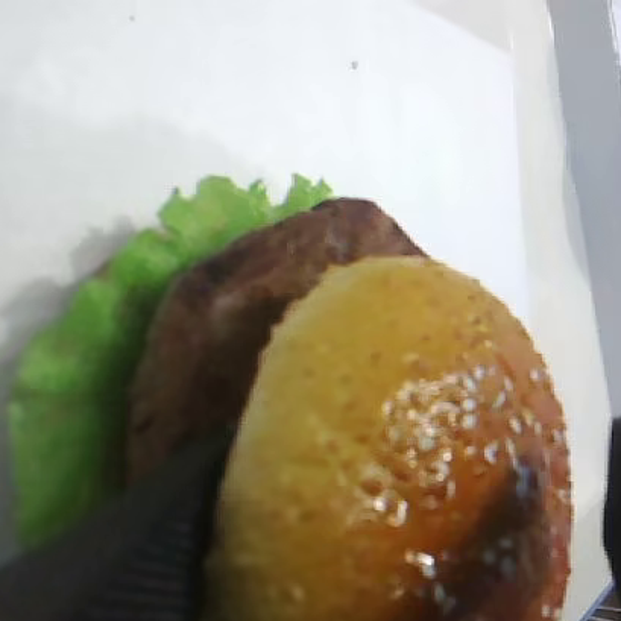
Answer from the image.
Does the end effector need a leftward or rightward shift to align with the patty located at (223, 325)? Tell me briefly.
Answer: I'm going with left.
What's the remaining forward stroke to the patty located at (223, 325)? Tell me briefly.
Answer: Estimated 1.5 cm.
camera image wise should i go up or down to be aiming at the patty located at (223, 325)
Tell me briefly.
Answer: Up from the camera's view.
